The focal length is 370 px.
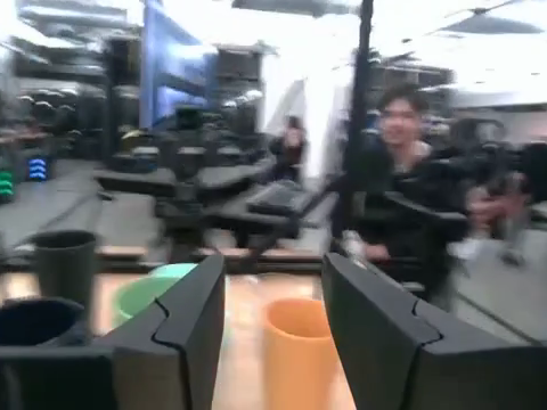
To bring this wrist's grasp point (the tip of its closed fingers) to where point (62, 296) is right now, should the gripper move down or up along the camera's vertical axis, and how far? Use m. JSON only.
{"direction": "down", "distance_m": 0.079}

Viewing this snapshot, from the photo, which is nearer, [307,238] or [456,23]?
[307,238]

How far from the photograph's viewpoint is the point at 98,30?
477.2 centimetres

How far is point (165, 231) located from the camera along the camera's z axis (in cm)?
77.0

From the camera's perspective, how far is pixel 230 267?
0.797 m

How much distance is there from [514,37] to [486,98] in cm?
63.9

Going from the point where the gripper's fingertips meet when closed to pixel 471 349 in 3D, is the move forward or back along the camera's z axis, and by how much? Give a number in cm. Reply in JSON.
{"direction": "back", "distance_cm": 5.2}

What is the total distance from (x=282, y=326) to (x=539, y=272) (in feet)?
14.275

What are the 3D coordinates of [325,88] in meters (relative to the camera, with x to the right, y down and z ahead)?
(0.664, -1.526, 4.906)

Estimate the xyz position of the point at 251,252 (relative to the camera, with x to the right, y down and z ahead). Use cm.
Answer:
(-5.1, 10.5, 81.6)

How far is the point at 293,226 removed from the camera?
809mm

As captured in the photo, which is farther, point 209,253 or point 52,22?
point 52,22

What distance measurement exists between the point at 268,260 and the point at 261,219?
0.711ft

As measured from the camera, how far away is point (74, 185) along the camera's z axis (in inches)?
202.91

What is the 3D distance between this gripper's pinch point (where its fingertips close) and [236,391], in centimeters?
31.7

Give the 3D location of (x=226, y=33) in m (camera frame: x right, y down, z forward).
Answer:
(-0.598, -2.140, 4.575)

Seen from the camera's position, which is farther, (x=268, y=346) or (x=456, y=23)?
(x=456, y=23)

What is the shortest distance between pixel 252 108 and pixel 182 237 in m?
4.218

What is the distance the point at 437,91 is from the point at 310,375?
14.811ft

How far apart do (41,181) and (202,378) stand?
5.941 m

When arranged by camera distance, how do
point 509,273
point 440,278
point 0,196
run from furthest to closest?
point 0,196, point 509,273, point 440,278

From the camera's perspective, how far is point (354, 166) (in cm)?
80.4

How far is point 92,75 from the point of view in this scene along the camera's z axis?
4.877 metres

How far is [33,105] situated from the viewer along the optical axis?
4734mm

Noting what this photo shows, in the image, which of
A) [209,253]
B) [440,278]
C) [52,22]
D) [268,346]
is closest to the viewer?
[268,346]

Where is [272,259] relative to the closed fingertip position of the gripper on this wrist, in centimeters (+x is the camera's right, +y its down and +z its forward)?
(-0.4, 10.8, 76.3)

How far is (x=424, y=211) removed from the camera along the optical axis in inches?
36.14
